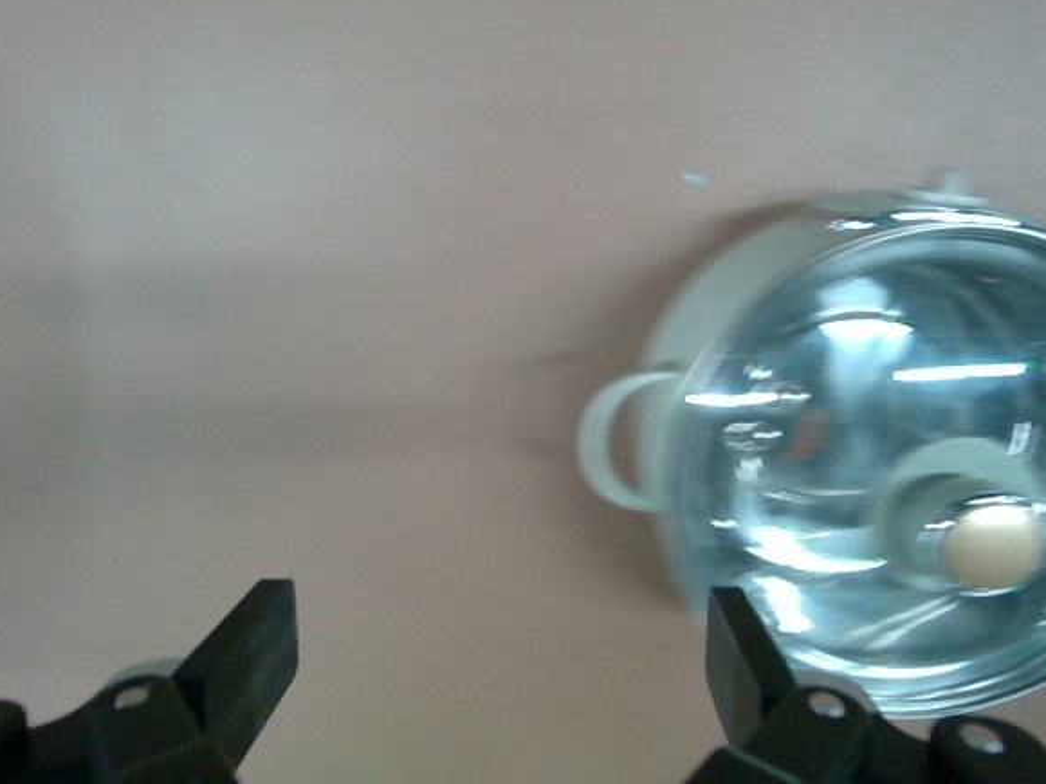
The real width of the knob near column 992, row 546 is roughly 3.8 centimeters.
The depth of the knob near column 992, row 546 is 27.1 centimeters.
